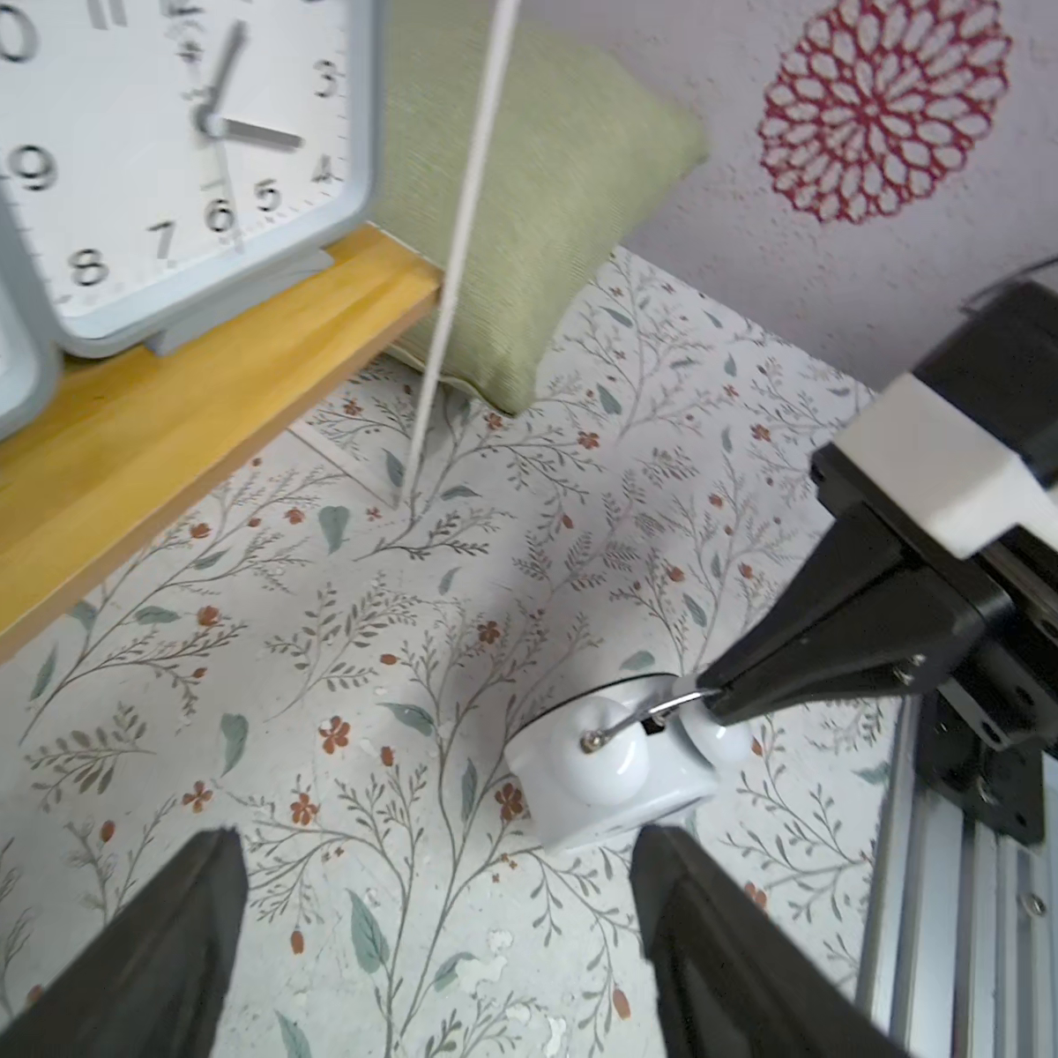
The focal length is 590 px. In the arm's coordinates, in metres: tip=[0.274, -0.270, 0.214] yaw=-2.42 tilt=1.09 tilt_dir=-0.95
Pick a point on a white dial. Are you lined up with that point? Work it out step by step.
White dial: at (163, 119)
Going straight down, the gripper lands at: (367, 927)
Error right in the image ≈ -0.084 m
Error up in the image ≈ 0.167 m
Image right, in the arm's axes = (cos(yaw), sin(yaw)) = (cos(-2.42), sin(-2.42)) = (-0.751, -0.661)
Image up, in the arm's axes = (-sin(yaw), cos(yaw)) = (0.661, -0.751)
Move = error right × image right + error up × image up = -0.084 × (-0.751, -0.661) + 0.167 × (0.661, -0.751) = (0.173, -0.070) m
New position = tip + move = (0.274, -0.270) + (0.173, -0.070) = (0.447, -0.340) m
Length of the move = √(0.173² + (-0.070)²) = 0.187 m
Lined up (within 0.02 m)? 0.187 ≥ 0.02, so no
